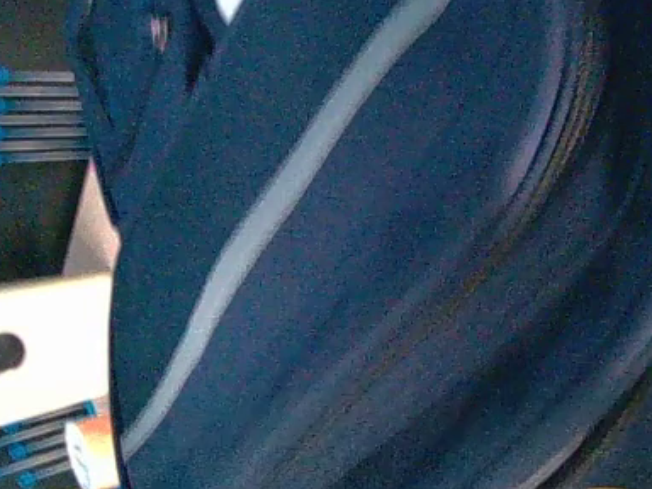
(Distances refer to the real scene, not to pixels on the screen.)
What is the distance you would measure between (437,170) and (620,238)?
39 millimetres

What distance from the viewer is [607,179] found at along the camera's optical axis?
12.8cm

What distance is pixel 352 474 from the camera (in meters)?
0.17

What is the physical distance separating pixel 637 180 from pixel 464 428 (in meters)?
0.06

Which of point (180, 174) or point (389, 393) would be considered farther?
point (180, 174)

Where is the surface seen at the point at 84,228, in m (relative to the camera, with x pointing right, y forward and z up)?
(-0.267, 0.737, 0.017)

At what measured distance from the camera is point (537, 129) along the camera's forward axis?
0.12 meters

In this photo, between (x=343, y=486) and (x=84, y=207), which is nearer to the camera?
(x=343, y=486)

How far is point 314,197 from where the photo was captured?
6.88 inches

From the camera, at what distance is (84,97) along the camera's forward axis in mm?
401

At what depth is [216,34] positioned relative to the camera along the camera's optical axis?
265 millimetres

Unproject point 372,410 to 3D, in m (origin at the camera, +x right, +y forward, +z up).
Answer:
(0.012, 0.162, -0.041)

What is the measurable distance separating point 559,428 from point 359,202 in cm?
6.8

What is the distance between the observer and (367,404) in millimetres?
162

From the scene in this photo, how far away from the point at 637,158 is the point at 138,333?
199 mm

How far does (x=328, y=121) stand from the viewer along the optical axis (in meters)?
0.17

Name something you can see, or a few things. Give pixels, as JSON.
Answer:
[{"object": "student bag", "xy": [432, 202]}]

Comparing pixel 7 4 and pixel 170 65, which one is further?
pixel 7 4
